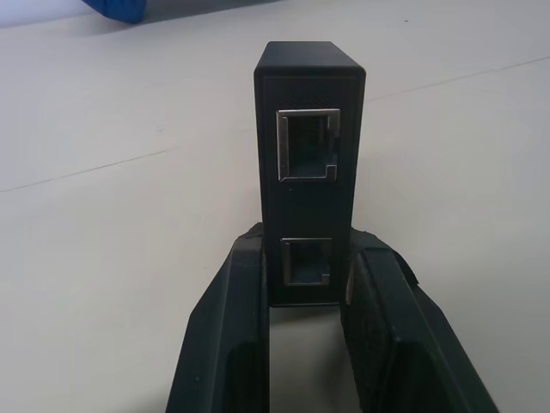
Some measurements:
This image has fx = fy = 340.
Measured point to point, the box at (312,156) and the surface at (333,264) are 2.7 cm apart.
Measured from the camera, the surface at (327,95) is 6.5 cm away.
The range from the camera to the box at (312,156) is 7.0 cm.
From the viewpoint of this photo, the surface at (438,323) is 6.2 cm away.
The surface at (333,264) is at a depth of 8.0 cm.
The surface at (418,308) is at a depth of 6.2 cm.
